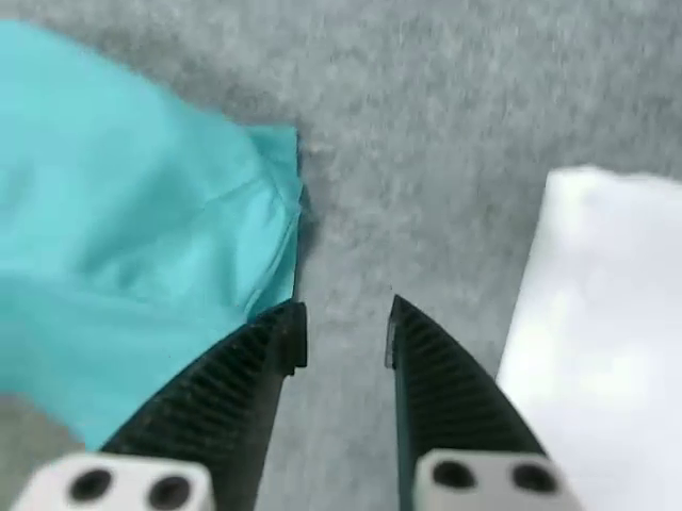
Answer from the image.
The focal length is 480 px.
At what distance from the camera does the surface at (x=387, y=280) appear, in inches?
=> About 8.1 inches from the camera.
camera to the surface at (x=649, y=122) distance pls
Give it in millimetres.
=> About 192 millimetres.
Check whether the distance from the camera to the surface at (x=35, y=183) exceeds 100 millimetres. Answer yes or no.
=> yes
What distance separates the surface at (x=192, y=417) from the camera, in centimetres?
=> Estimated at 9.0 centimetres.
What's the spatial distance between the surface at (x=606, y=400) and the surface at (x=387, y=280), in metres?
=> Approximately 0.100 metres.
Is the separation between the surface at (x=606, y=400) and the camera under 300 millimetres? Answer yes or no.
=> yes
